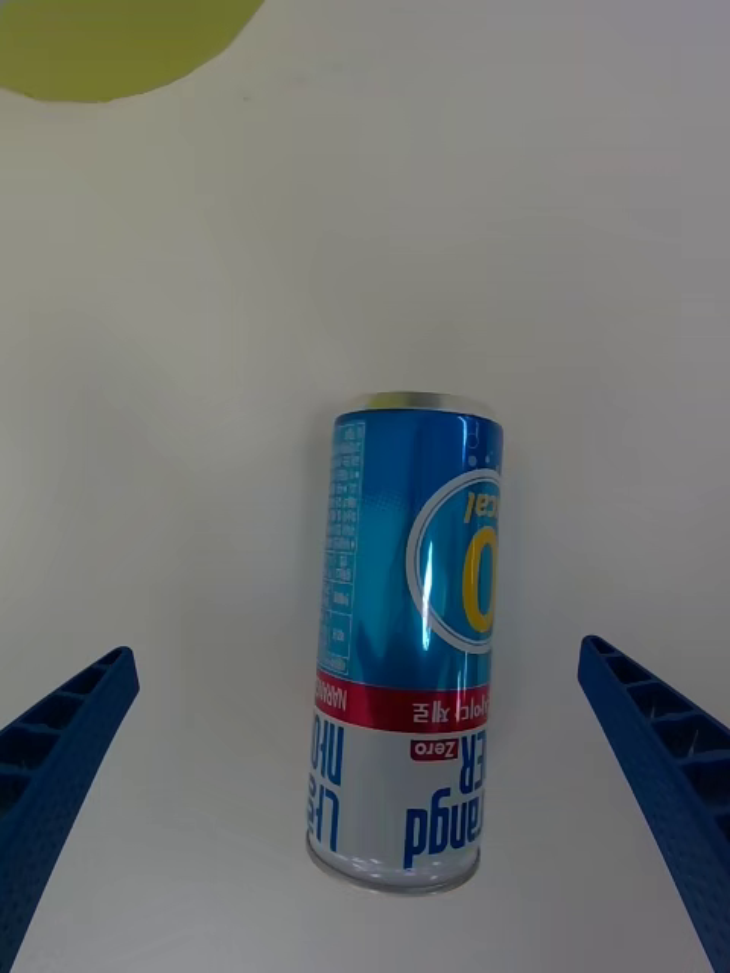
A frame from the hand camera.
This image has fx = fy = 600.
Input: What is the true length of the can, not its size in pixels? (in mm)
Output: 132 millimetres
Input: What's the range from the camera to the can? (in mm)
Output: 159 millimetres
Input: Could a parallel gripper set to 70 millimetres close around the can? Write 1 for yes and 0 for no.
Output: 1
